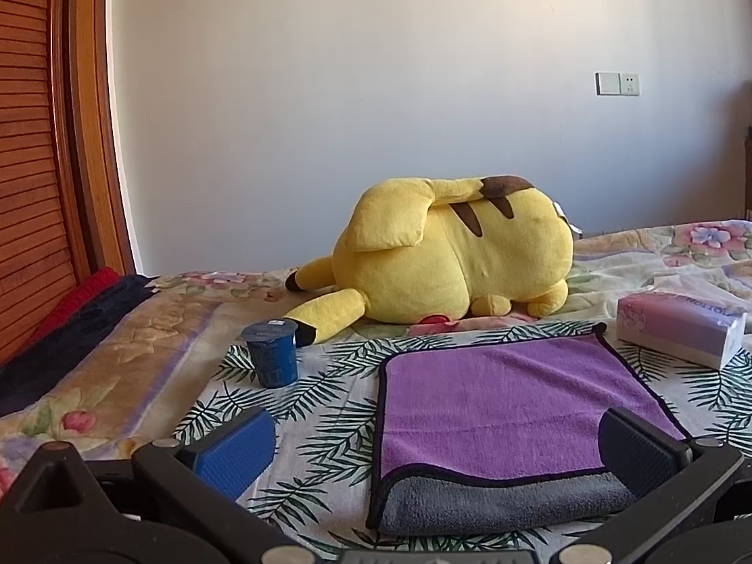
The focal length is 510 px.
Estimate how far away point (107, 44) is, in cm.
144.3
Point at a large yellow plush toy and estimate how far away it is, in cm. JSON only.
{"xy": [422, 249], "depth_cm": 74.5}
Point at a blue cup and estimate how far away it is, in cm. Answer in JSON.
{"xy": [272, 340], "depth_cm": 54.5}
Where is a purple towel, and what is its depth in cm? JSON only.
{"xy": [486, 435], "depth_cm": 44.8}
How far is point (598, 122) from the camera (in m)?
1.70
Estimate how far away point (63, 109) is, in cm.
69.1
